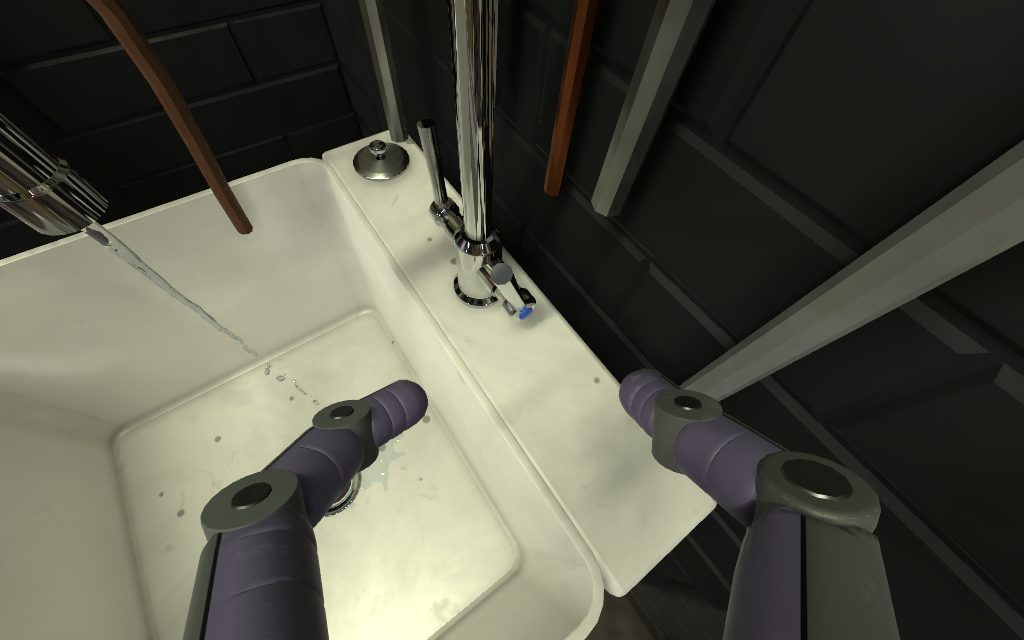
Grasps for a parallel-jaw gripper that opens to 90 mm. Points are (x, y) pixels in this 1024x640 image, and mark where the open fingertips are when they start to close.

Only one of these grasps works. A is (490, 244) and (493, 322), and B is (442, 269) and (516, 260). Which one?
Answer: B

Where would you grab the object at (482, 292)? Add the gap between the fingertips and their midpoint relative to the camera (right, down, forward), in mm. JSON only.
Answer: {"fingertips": [[446, 270], [538, 291]], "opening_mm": 83, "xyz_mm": [-18, -34, 334]}

